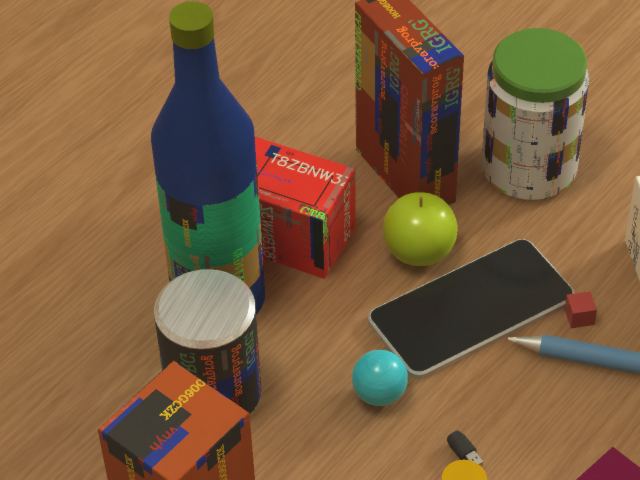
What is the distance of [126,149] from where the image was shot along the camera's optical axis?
60.99 inches

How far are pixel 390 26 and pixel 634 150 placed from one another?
0.900ft

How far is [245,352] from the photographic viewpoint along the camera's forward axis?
1298 millimetres

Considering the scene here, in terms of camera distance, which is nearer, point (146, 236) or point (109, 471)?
point (109, 471)

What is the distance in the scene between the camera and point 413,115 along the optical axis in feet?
4.617

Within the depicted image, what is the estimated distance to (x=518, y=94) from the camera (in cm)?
141.2

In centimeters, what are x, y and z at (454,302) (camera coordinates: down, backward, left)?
(5.0, -141.9, -10.8)

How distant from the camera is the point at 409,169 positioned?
1.459 meters

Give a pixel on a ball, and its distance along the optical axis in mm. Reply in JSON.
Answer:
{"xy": [379, 377], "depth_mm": 1334}

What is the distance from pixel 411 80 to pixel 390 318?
189 mm

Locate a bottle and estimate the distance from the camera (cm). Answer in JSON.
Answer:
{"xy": [206, 163], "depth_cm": 127.2}

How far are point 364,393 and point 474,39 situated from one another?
0.433 metres

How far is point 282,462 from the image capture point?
1.332m

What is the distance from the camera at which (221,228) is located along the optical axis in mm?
1323

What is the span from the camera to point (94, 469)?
133.1 cm

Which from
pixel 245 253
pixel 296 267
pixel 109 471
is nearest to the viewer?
pixel 109 471

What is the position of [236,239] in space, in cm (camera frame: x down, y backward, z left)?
(0.0, -134.0, 6.3)

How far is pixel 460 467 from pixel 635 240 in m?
0.334
